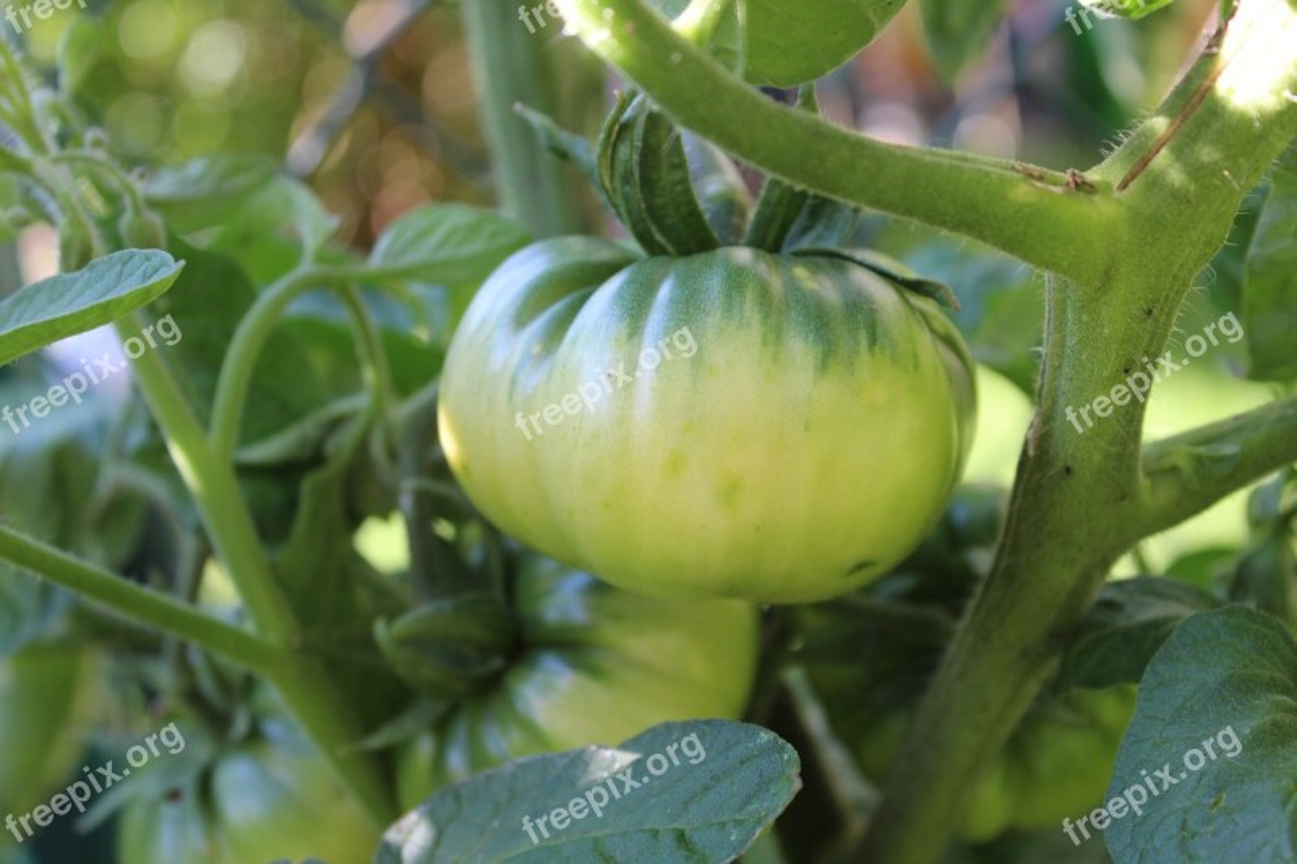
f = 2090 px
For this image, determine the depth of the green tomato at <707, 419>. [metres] 0.303 m
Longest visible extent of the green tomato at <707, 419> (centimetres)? 7.8 cm
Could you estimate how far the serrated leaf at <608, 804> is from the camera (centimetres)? 30.0 cm
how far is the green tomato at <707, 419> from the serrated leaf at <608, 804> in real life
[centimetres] 5.7 cm
